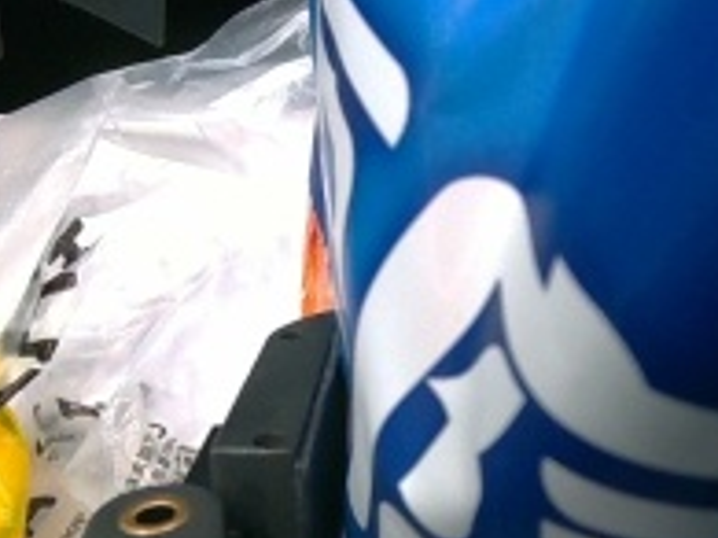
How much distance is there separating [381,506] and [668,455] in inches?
0.99

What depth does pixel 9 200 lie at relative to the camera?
0.565 ft

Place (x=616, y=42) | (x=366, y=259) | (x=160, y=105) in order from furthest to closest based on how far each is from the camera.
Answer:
1. (x=160, y=105)
2. (x=366, y=259)
3. (x=616, y=42)

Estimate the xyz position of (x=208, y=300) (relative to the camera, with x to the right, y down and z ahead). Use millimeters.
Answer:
(-40, 9, 218)

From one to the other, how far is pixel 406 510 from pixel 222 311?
16.9cm

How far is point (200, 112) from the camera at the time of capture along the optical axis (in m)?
0.21

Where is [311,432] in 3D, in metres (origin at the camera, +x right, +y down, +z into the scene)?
(-0.004, 0.016, 0.076)

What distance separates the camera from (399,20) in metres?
0.05

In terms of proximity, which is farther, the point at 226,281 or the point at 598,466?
the point at 226,281

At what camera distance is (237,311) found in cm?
21.8

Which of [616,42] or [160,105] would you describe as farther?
[160,105]

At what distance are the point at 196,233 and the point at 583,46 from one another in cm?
19.0

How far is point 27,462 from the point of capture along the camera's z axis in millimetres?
198

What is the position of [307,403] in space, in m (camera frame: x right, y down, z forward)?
(-0.005, 0.013, 0.079)

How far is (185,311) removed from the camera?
0.22 metres

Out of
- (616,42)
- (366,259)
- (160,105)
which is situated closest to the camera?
(616,42)

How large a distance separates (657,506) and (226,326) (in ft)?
0.60

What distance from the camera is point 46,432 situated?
7.92 inches

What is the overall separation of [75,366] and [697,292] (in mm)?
194

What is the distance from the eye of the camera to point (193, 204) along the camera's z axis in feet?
0.71

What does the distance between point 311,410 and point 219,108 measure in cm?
14.2

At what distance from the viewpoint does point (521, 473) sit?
1.68 inches

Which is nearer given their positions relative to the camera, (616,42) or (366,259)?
(616,42)
